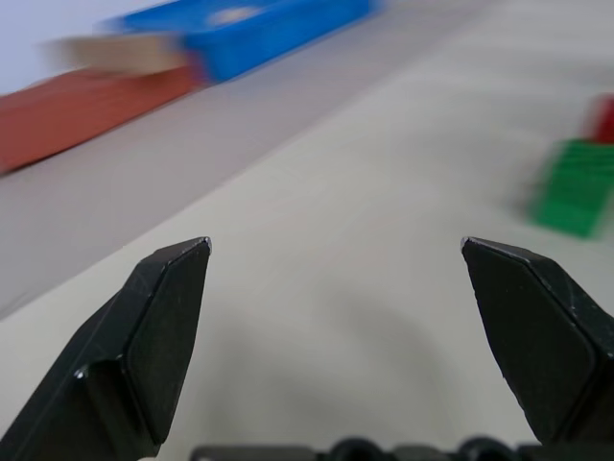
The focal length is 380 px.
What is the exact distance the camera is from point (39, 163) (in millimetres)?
344

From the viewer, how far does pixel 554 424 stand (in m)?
0.07

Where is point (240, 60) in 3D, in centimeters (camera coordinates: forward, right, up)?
(43.5, -7.8, 19.8)

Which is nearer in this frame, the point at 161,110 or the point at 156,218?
the point at 156,218

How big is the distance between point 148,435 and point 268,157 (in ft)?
0.80

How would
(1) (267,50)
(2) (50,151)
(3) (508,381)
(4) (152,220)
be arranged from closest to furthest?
(3) (508,381)
(4) (152,220)
(2) (50,151)
(1) (267,50)

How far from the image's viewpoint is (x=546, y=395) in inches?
2.73

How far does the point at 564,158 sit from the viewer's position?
0.585 ft

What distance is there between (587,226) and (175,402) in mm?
198

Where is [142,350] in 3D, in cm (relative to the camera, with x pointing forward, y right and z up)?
(6.2, -2.7, -2.0)

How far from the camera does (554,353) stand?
67 millimetres

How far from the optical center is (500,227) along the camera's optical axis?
19.8cm

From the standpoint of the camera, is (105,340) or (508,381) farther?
(508,381)

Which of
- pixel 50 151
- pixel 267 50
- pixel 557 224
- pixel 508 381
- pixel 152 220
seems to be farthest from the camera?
pixel 267 50

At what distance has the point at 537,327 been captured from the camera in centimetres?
7.2

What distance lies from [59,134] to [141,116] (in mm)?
82

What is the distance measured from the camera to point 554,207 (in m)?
0.19

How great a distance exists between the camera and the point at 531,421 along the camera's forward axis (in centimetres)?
7.4

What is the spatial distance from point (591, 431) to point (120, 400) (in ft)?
0.26

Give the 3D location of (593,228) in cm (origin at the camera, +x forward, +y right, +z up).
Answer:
(18.1, 13.9, 0.2)

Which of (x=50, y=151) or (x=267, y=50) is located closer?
(x=50, y=151)

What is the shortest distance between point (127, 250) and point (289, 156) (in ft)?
0.43
